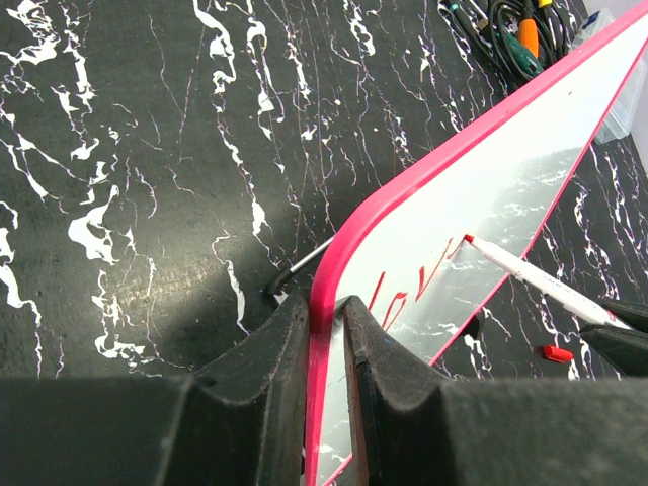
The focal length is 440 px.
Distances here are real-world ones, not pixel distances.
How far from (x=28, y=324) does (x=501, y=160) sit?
0.29m

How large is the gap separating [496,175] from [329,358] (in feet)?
0.38

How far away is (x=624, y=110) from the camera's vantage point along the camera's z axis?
0.66m

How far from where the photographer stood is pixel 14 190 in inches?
11.41

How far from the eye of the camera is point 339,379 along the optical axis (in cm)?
19.5

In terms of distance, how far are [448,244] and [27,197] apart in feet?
0.89

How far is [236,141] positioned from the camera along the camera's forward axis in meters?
0.38

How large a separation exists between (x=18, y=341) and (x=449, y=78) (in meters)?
0.51

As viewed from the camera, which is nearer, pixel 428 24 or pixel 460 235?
pixel 460 235

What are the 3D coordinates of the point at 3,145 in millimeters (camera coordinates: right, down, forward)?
(-213, -65, 293)

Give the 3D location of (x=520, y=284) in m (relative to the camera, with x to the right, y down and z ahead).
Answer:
(0.234, 0.049, 0.513)

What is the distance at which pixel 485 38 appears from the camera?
588mm

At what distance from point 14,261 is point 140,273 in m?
0.07

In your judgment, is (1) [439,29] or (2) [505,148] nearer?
(2) [505,148]

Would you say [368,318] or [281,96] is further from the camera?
[281,96]

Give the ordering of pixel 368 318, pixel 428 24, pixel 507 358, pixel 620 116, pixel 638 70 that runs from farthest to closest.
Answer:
pixel 638 70
pixel 620 116
pixel 428 24
pixel 507 358
pixel 368 318

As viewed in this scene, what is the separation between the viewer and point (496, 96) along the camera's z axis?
575 millimetres

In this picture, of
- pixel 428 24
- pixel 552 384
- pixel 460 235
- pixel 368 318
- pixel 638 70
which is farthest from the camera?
pixel 638 70

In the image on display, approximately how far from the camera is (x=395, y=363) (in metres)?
0.09

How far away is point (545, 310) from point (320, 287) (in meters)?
0.49

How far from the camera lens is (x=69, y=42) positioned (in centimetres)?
32.8

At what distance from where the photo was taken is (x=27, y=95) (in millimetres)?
306

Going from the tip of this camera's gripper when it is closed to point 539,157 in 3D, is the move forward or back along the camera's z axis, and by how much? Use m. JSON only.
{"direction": "forward", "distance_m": 0.104}

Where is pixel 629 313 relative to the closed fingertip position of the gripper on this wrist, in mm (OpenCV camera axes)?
(151, 16, 63)

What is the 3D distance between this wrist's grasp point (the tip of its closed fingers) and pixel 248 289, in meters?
0.21

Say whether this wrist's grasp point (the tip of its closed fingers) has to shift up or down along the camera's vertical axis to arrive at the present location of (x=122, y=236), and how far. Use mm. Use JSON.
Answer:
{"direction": "up", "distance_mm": 24}

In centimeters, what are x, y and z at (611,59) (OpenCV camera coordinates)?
(16.8, -10.8, 25.2)
